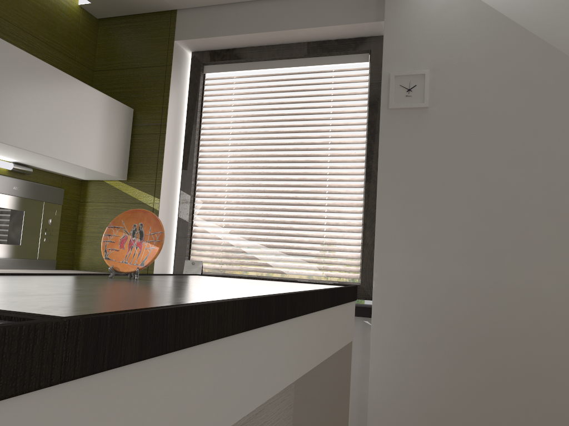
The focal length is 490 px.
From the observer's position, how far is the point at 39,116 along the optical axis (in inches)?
89.3

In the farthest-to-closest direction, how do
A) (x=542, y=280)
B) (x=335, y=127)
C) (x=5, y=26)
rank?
1. (x=335, y=127)
2. (x=5, y=26)
3. (x=542, y=280)

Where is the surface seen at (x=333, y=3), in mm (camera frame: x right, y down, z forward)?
(261, -1127, 2647)

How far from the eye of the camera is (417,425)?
2162 millimetres

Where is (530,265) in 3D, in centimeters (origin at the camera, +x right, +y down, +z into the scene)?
(105, 22, 210)

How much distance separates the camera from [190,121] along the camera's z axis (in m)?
3.01

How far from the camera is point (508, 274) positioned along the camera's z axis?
2.12 m

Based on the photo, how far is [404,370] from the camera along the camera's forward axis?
2205 mm

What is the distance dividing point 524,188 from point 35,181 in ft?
8.06

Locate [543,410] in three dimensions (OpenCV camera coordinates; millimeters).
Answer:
(1063, 813, 2021)

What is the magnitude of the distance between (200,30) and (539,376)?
2.48 metres

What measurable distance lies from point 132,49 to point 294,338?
251 centimetres

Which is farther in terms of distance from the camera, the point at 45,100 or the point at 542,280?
the point at 45,100

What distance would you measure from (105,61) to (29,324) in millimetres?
3023

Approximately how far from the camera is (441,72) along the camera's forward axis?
231 cm

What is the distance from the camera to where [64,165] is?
8.29ft

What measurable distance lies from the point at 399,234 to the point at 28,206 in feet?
6.32

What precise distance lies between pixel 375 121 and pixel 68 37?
1.84 m

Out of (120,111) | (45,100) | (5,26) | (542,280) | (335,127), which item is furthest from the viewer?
(335,127)

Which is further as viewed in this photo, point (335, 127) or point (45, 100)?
point (335, 127)

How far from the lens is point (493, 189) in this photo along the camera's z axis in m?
2.18

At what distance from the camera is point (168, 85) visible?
2.90 metres

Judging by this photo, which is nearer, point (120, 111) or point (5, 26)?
point (5, 26)
